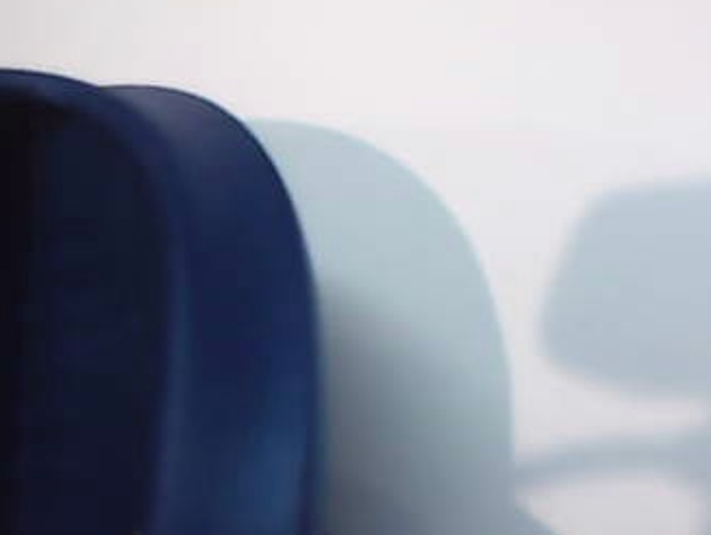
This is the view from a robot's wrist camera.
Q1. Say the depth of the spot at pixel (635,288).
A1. 0.132 meters

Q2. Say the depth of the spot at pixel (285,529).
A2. 0.092 meters

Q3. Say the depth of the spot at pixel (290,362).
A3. 0.097 meters

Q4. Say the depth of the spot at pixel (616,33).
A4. 0.144 meters

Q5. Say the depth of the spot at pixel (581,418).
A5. 0.133 meters

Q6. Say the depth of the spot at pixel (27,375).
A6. 0.160 meters

